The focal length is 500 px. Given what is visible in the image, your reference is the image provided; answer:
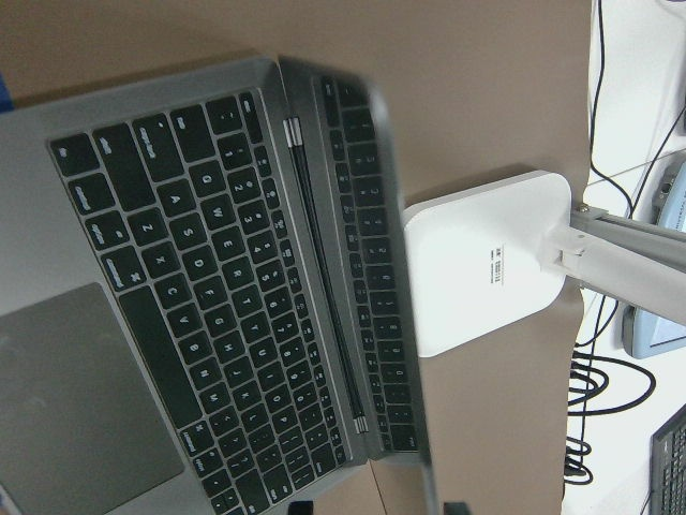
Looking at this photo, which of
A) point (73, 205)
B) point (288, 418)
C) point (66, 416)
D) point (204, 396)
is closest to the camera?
point (73, 205)

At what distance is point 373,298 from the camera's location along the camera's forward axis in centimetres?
34.5

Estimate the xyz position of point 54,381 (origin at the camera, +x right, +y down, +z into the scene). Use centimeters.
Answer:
(-15.1, 6.4, 26.0)

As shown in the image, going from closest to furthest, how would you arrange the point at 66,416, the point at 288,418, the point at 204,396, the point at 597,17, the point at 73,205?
1. the point at 73,205
2. the point at 66,416
3. the point at 204,396
4. the point at 288,418
5. the point at 597,17

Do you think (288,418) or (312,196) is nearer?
(312,196)

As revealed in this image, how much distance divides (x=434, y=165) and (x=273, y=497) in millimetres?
263

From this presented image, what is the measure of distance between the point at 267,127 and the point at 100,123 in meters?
0.084

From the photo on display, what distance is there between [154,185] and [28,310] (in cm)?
8.7

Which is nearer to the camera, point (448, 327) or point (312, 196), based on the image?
point (312, 196)

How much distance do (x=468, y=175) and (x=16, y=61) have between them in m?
0.282

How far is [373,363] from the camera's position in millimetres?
365

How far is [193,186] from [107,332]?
3.55 inches

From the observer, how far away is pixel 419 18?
30.9 cm

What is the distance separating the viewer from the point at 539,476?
553 mm

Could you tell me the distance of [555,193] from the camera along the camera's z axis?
0.393 m

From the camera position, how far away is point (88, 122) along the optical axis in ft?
0.766

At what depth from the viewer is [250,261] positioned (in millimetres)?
295

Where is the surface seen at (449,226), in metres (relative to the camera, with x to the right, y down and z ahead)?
(0.076, -0.023, 0.353)

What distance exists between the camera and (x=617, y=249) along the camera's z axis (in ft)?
1.159

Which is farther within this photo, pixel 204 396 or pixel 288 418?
pixel 288 418

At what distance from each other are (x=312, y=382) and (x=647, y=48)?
57.0cm

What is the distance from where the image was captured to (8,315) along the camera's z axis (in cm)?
24.0

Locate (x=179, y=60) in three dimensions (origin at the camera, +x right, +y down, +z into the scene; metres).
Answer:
(-0.082, -0.100, 0.249)
